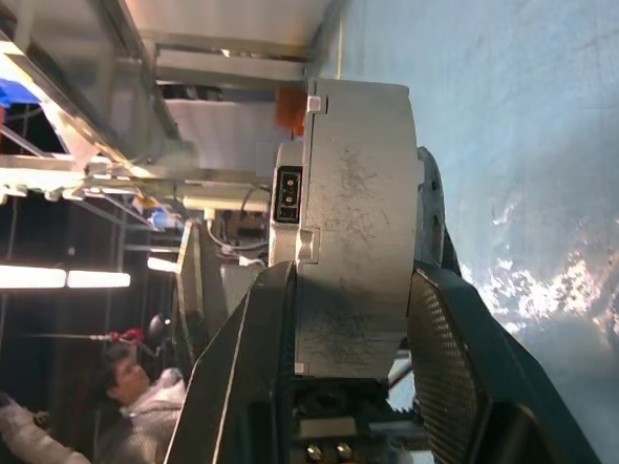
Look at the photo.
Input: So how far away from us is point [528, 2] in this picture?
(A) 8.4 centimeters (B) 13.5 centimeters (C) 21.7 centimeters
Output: (C)
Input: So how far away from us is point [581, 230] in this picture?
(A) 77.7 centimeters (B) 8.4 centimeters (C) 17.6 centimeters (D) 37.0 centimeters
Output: (C)
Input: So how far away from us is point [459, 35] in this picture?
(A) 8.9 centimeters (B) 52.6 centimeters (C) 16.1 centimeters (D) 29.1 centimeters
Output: (D)
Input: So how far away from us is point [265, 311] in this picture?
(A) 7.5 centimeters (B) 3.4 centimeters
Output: (A)
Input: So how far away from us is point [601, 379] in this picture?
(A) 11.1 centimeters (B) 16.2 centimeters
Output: (B)
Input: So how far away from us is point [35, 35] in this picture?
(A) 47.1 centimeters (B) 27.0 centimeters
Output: (A)
